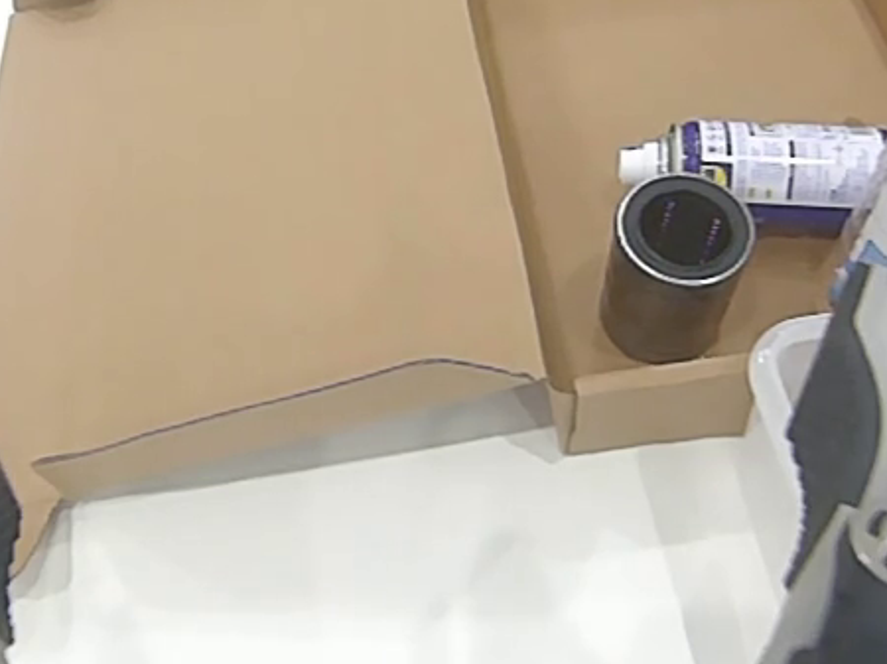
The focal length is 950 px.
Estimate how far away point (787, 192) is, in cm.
40.0
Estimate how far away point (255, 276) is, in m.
0.407
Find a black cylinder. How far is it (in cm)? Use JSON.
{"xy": [679, 239], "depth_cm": 37.2}
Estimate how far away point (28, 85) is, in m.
0.529
